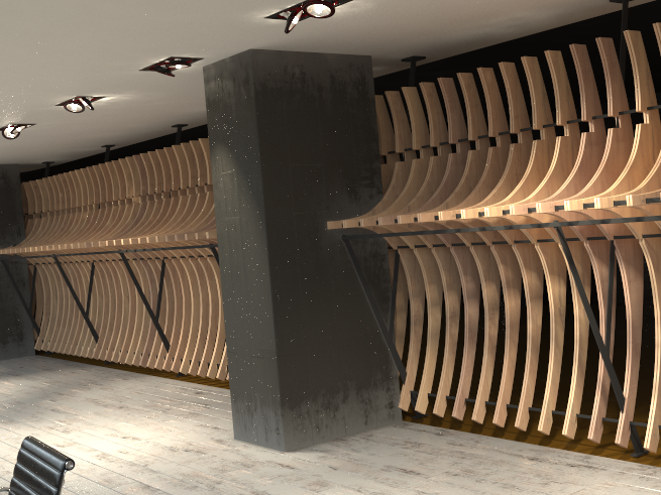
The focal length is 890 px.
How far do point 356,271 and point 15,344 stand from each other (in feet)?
24.9

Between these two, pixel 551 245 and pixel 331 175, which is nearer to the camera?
pixel 551 245

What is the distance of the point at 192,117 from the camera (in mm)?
9342

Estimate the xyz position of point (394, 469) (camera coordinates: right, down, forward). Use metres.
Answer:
(0.39, 1.36, 5.57)

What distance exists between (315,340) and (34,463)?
347 cm

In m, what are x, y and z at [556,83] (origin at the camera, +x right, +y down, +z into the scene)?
(1.42, -1.04, 5.77)

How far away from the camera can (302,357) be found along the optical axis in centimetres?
627

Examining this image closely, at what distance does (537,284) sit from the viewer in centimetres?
615

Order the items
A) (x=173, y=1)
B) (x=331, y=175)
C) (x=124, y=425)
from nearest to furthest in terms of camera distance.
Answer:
(x=173, y=1) < (x=331, y=175) < (x=124, y=425)

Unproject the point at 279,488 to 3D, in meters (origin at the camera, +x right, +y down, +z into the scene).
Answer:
(-0.31, 1.43, 5.31)

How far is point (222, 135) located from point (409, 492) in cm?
284

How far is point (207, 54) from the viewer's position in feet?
20.1

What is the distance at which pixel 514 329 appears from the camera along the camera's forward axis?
6270mm

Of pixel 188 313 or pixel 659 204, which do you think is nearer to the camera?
pixel 659 204

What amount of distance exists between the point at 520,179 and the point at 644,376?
2.88m

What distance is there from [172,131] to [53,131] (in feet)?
4.92

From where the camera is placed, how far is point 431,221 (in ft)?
19.0

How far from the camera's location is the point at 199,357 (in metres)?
9.30

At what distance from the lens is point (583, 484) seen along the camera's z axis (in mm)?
5037

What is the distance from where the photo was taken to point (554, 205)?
5.11 meters

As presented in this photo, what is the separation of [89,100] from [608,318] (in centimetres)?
454

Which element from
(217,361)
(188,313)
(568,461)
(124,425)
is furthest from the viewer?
(188,313)

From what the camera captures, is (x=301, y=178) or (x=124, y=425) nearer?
(x=301, y=178)
